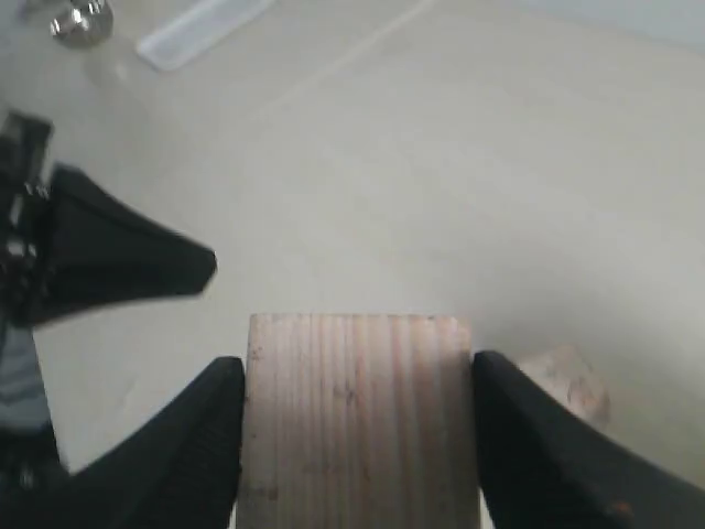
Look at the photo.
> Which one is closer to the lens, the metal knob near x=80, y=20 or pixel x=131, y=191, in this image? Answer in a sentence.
Comparing how far the metal knob near x=80, y=20 and pixel x=131, y=191 are from the camera, the nearer is pixel x=131, y=191.
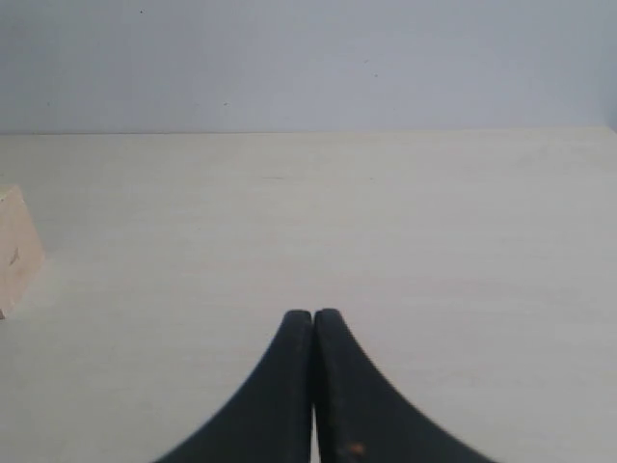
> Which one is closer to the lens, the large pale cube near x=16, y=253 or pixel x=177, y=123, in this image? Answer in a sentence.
Comparing how far the large pale cube near x=16, y=253 and pixel x=177, y=123 are from the camera, the nearer is the large pale cube near x=16, y=253.
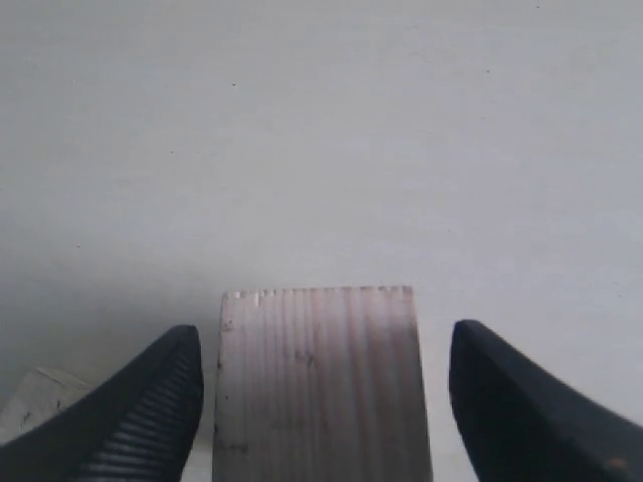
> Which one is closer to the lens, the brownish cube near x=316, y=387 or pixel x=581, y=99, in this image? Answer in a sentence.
Comparing how far the brownish cube near x=316, y=387 and pixel x=581, y=99 are from the camera, the nearer is the brownish cube near x=316, y=387.
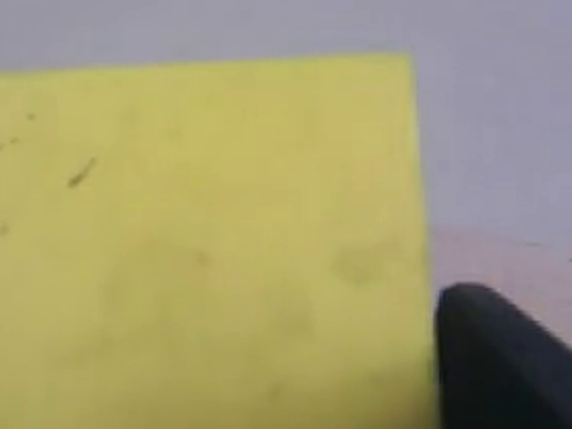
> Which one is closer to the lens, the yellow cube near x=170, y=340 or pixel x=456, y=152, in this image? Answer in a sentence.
Comparing how far the yellow cube near x=170, y=340 and pixel x=456, y=152 are from the camera, the nearer is the yellow cube near x=170, y=340.
